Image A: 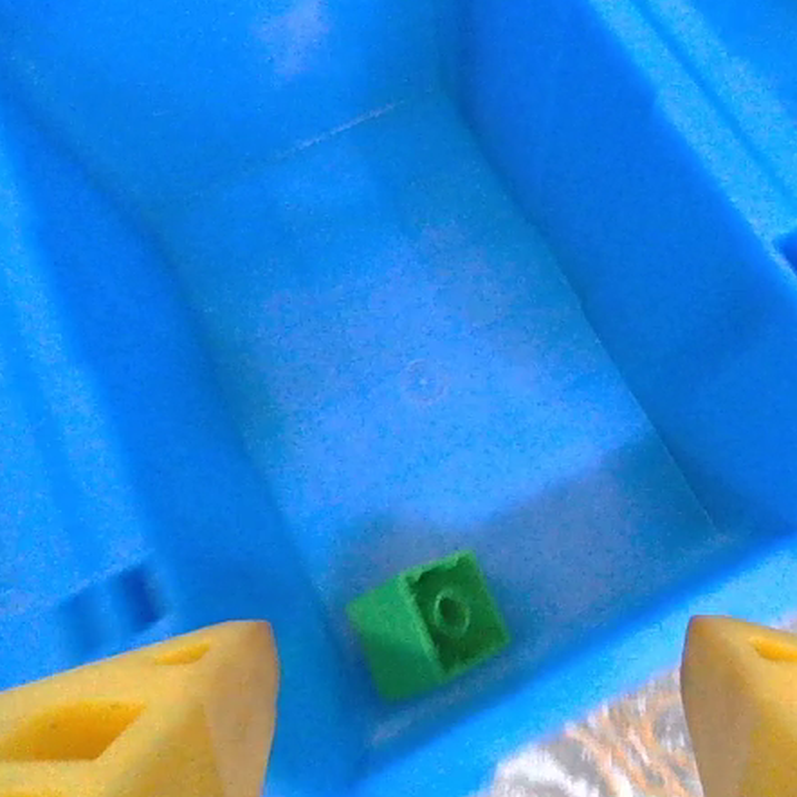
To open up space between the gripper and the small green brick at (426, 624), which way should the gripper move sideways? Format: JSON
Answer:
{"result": "right"}
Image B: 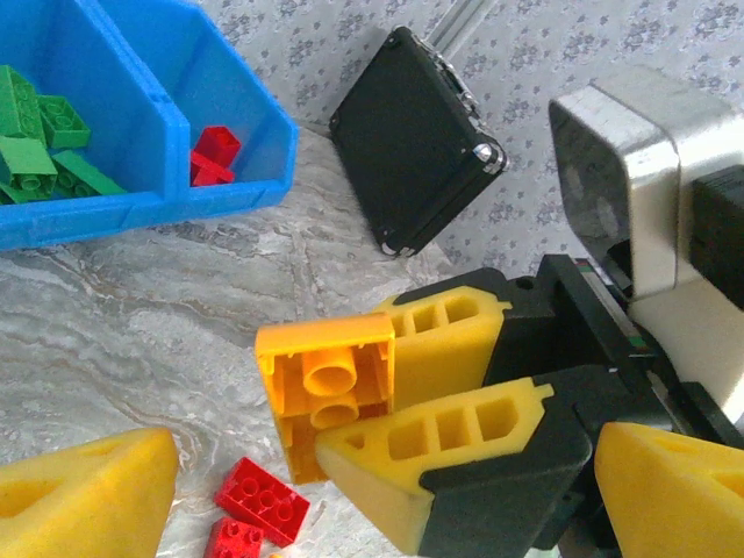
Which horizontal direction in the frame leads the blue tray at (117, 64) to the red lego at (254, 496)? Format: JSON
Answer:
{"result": "right"}
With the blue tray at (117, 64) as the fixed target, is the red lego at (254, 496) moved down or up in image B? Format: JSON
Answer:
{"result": "up"}
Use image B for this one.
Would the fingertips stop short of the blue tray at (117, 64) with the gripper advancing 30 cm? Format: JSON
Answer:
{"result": true}
